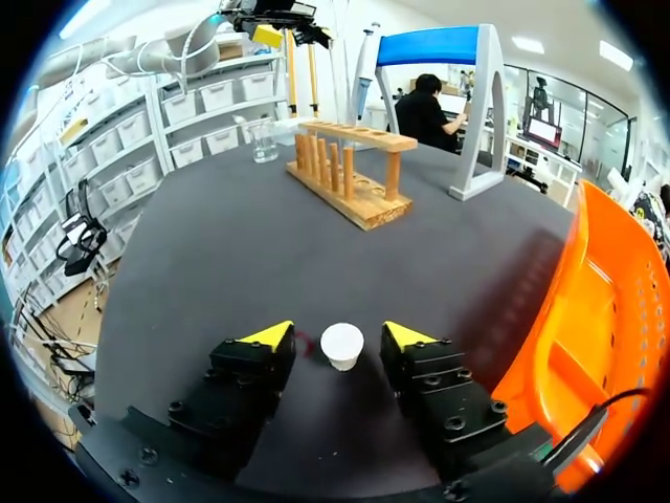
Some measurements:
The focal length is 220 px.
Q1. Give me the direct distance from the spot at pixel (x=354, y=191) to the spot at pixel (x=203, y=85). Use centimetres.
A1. About 228.6 cm.

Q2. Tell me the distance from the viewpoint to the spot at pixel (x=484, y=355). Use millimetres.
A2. Somewhere near 106 mm.

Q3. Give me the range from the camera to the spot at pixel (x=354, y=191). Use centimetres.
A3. About 26.3 cm.

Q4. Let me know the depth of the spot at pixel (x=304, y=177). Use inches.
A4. It's about 12.7 in away.

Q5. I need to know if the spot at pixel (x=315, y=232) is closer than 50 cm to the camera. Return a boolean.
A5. True

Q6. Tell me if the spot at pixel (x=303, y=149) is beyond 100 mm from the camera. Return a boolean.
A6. True

